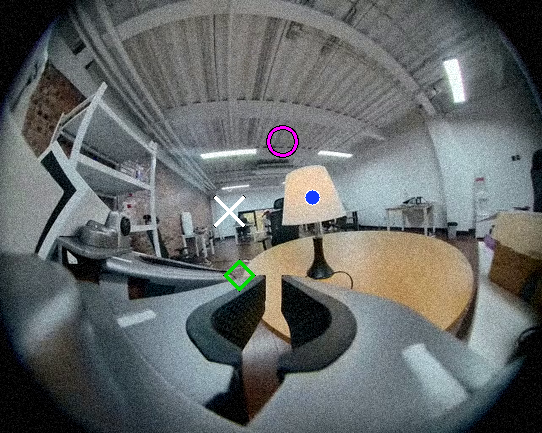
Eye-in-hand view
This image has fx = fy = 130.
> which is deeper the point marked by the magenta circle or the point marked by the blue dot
the point marked by the magenta circle
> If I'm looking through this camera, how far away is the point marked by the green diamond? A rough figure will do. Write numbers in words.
two hundred seven centimetres
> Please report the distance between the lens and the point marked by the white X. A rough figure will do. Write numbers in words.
five hundred centimetres
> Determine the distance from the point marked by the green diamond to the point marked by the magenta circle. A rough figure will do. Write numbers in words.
three hundred fifty-five centimetres
